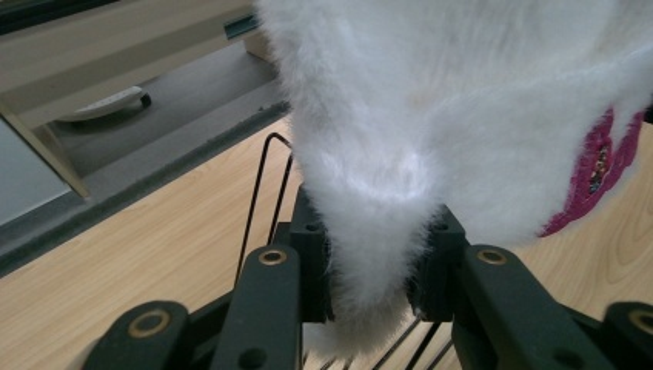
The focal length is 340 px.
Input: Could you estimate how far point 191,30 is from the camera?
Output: From the look of it, point 191,30 is 1288 millimetres from the camera.
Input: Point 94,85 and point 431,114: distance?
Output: Between point 94,85 and point 431,114, the distance is 1388 millimetres.
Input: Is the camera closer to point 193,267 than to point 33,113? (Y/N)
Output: Y
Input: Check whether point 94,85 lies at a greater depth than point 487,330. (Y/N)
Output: Y
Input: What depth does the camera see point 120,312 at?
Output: Point 120,312 has a depth from the camera of 340 millimetres.
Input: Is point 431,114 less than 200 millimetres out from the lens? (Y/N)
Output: Y
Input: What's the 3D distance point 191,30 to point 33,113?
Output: The direct distance between point 191,30 and point 33,113 works out to 602 millimetres.
